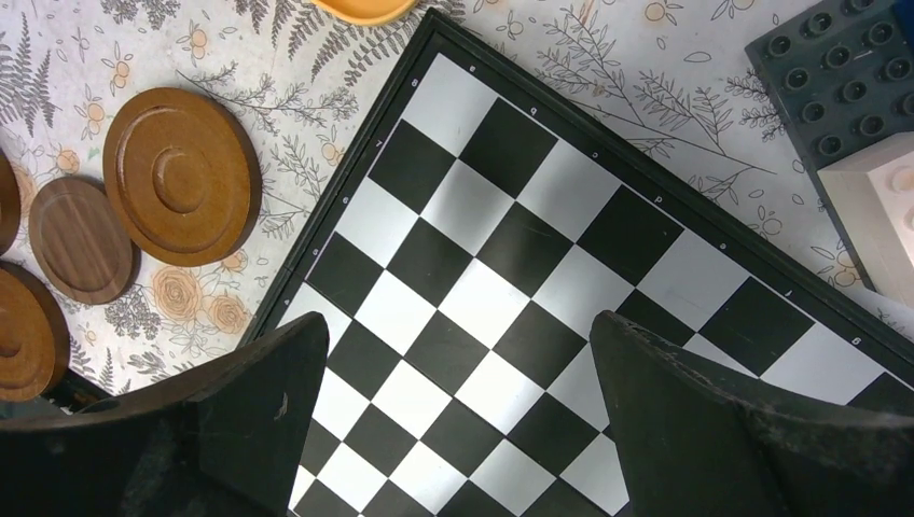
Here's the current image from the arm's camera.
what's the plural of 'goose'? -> The plural of 'goose' is 'geese'.
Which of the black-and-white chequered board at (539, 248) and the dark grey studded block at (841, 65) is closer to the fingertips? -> The black-and-white chequered board.
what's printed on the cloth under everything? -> flowers, ferns and leafy sprigs
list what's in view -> game board, round wooden discs, studded toy bricks, orange-yellow item, patterned cloth, gripper fingers
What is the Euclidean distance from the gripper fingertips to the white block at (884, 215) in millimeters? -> Roughly 164 mm.
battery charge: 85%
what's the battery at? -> 85%
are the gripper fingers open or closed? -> open
